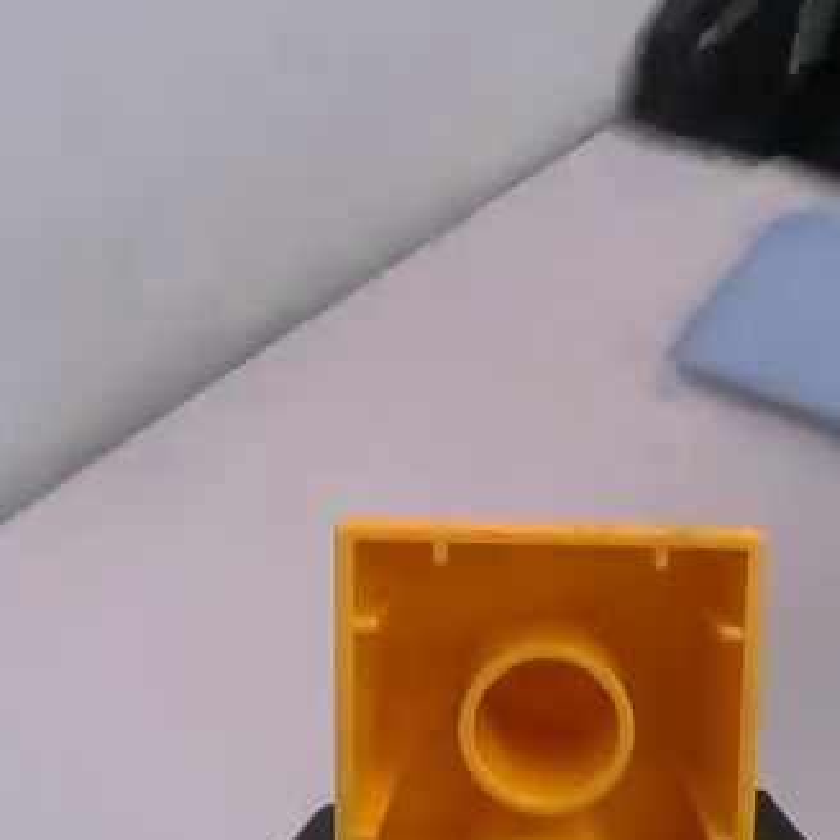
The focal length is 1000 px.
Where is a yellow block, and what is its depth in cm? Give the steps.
Position in the image: (549, 682)
Edges: (339, 809), (752, 812)
Size in pixels = √((752 - 339)² + (812 - 809)²) = 413 px
Actual size ≈ 3.0 cm
Distance from the camera = focal length × actual size / size in pixels = 1000 × 3.0 / 413 = 7.3 cm
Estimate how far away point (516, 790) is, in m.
0.070
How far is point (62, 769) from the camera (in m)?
0.332
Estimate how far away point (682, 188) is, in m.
0.791
